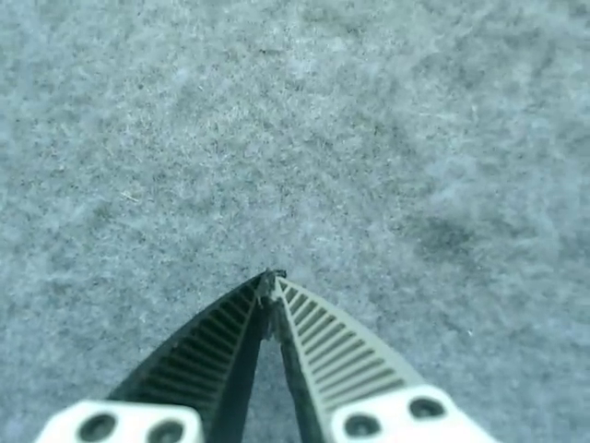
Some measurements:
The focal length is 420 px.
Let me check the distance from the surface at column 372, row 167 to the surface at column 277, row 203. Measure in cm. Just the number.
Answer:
3.5
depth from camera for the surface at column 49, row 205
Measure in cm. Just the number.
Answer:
14.6
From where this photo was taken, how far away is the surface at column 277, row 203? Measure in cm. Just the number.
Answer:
14.2
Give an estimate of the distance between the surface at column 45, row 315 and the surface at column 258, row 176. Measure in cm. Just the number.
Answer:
8.6
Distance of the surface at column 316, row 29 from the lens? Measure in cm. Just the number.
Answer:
14.8
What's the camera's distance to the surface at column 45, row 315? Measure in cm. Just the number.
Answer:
14.1
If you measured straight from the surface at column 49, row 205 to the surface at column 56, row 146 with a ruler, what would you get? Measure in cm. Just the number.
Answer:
2.1
